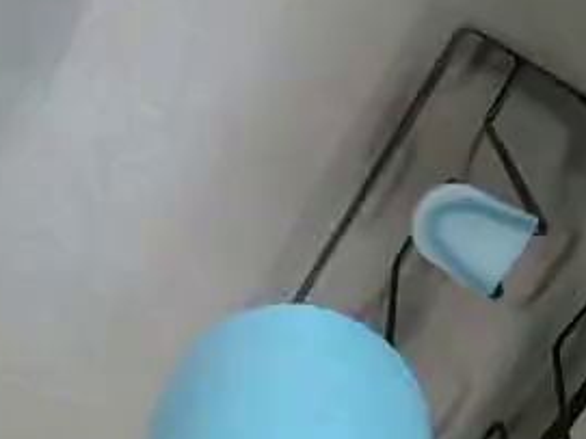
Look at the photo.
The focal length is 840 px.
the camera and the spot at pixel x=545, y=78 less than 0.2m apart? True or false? false
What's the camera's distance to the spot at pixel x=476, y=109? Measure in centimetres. 33.1
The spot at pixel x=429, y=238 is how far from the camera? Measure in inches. 7.3
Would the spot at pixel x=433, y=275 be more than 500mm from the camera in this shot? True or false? false
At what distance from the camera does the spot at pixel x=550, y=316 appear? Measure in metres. 0.352
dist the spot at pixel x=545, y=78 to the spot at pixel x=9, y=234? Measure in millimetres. 230
